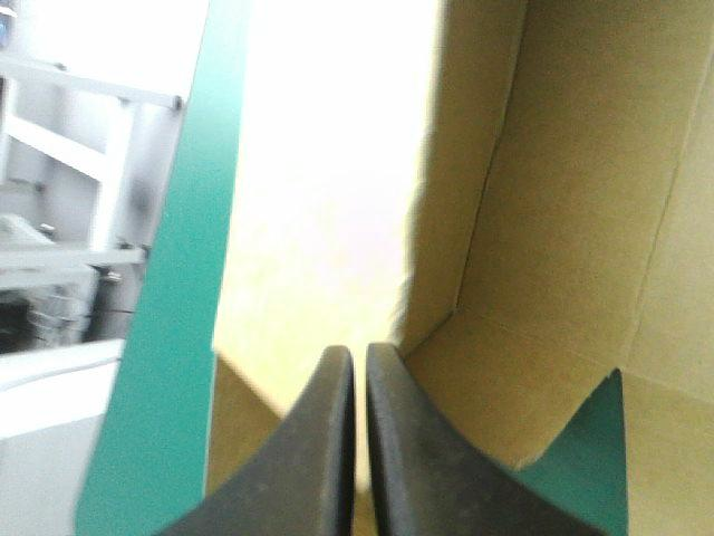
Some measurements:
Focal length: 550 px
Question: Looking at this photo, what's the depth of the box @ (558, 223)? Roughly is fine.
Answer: 311 mm

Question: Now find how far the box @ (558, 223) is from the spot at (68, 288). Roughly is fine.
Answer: 2146 mm

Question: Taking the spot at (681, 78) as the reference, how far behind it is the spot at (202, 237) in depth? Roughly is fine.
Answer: 250 mm

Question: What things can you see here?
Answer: An open cardboard box, green surfaces, two dark gripper fingers and a blurry white metal frame.

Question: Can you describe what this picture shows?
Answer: Two dark gripper fingers point toward the inside of an open brown cardboard box, with green surfaces around it and a white frame blurred in the background.

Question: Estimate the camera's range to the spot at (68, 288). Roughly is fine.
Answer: 2091 mm

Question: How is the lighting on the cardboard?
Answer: Very bright on one flap, dimmer inside

